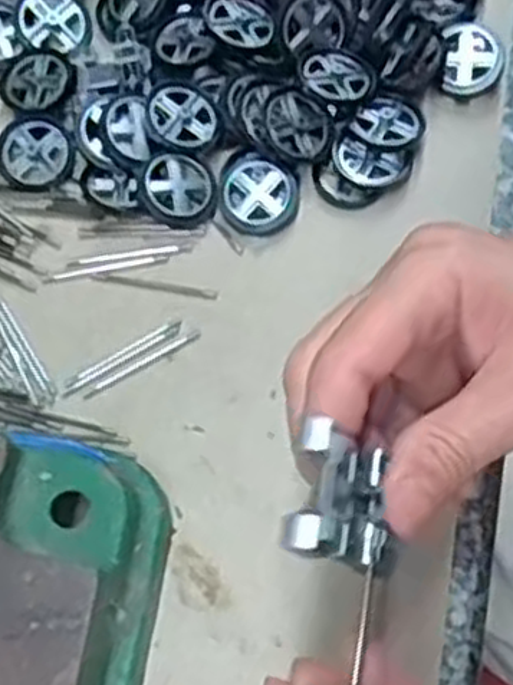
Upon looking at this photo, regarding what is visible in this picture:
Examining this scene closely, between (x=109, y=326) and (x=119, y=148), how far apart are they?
0.210ft

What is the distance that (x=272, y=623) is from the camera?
301 millimetres

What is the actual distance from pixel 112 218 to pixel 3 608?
0.151 meters

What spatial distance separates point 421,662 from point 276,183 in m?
0.174

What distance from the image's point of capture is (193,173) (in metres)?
0.364

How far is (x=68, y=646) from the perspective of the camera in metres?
0.266

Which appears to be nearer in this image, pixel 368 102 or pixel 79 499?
pixel 79 499

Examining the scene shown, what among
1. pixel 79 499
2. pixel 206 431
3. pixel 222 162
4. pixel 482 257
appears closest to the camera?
pixel 482 257

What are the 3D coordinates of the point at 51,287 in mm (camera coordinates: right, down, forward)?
(-71, -18, 359)

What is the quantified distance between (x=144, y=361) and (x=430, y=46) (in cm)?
15.2

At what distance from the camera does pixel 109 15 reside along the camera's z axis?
15.60 inches

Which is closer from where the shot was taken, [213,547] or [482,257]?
[482,257]

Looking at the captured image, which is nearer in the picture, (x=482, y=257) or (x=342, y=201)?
(x=482, y=257)

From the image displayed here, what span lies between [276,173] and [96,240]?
0.223 ft

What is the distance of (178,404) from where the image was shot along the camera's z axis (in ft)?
1.105

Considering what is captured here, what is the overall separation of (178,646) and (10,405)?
0.331 feet

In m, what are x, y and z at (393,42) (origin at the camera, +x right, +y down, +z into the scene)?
(0.050, -0.106, 0.369)

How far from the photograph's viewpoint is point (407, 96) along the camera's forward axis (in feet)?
1.201

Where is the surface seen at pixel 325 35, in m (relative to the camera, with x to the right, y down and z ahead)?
(0.026, -0.109, 0.374)

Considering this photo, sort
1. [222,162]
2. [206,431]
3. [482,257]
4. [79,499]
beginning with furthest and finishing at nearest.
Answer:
[222,162] > [206,431] > [79,499] > [482,257]

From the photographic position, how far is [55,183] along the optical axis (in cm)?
37.4

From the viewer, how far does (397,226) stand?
0.356m

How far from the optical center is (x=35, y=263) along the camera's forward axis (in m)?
0.364
